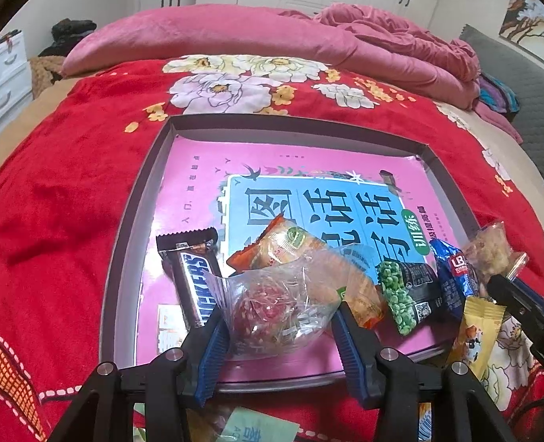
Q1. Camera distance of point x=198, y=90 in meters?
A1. 0.298 m.

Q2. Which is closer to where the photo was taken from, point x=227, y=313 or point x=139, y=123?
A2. Point x=227, y=313.

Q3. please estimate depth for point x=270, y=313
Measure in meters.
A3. 0.098 m.

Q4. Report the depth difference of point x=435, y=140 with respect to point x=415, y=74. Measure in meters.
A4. -0.225 m.

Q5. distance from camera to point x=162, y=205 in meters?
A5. 0.181 m.

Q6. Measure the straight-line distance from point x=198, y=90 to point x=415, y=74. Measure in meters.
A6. 0.619 m.

